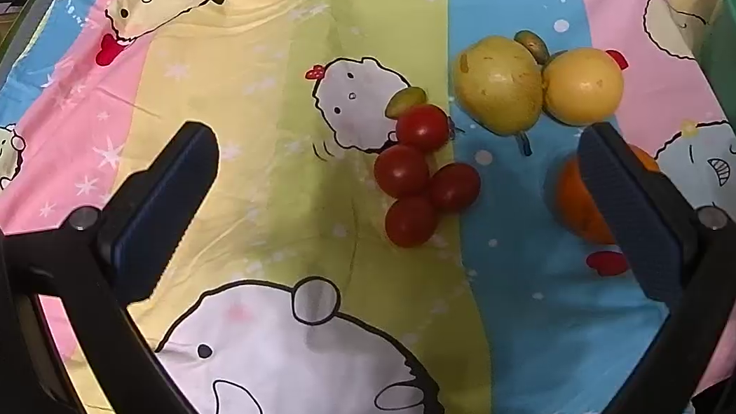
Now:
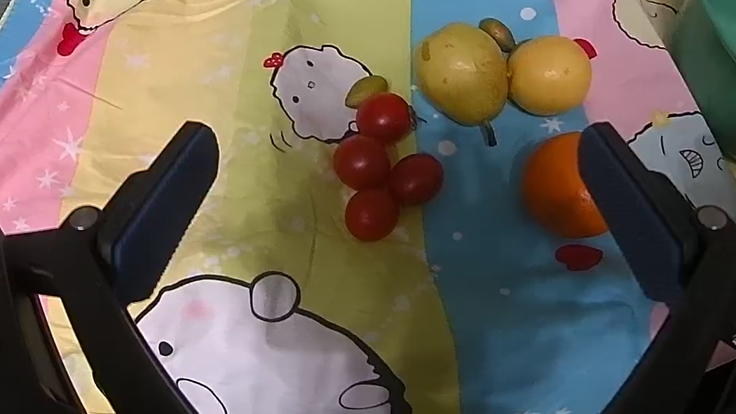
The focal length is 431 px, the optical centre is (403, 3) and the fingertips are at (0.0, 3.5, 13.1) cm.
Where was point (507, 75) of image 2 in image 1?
[542, 86]
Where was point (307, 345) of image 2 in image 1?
[345, 348]
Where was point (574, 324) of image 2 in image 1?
[606, 326]
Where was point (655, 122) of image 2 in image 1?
[684, 131]
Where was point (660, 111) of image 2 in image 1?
[689, 121]
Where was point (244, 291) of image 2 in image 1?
[287, 295]
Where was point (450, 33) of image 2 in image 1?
[488, 45]
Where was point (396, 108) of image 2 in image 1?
[435, 118]
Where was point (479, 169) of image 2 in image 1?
[514, 178]
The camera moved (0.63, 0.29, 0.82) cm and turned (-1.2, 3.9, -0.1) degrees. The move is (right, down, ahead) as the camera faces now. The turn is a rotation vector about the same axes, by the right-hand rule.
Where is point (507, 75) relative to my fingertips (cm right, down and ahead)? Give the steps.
Match in image 1: (542, 86)
Lens distortion: small
Corrected for the turn = (542, 86) rotated by (1.2, -3.9, 0.1) degrees = (510, 75)
Shift in x = 510 - 507 = 3 px, too small to triangulate
Depth by eye: about 26.7 cm
Right of the camera: about 6.7 cm
Down from the camera: about 4.6 cm
Offset = (right, down, depth) - fingertips = (6.7, 4.6, 26.7) - (0.0, 3.5, 13.1) = (6.7, 1.1, 13.6) cm
Would closing now pinch that exact spot? no
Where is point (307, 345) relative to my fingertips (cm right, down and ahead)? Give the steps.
Match in image 1: (345, 348)
Lens distortion: too large to triangulate
Depth by eye: about 14.3 cm
Right of the camera: about -4.3 cm
Down from the camera: about 15.2 cm
Offset = (right, down, depth) - fingertips = (-4.3, 15.2, 14.3) - (0.0, 3.5, 13.1) = (-4.3, 11.7, 1.2) cm
Would closing now pinch that exact spot? no
